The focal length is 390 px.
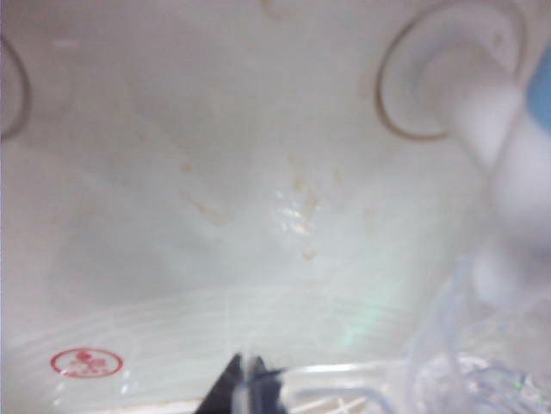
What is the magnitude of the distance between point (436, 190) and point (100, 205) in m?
0.09

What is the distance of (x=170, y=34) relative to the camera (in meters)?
0.07

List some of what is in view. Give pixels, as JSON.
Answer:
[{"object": "mug", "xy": [448, 362]}, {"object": "blue tap", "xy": [517, 164]}]

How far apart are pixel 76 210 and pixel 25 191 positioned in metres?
0.01

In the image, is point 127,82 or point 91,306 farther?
point 91,306

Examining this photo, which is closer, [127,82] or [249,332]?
[127,82]

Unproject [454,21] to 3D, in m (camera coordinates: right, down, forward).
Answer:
(0.035, -0.038, 0.081)

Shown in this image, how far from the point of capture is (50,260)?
0.11 m

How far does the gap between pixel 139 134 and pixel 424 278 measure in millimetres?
106

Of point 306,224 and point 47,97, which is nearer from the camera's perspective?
point 47,97

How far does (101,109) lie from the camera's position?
8.2 centimetres

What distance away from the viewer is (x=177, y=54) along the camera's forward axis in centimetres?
7.7

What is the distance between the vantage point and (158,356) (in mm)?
152

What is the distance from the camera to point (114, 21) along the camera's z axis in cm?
7.1

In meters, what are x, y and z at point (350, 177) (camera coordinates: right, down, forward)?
(0.019, -0.008, 0.107)

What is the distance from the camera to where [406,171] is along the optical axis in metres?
0.11

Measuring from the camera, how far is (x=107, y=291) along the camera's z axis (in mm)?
121

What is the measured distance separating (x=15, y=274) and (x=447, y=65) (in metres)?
0.12
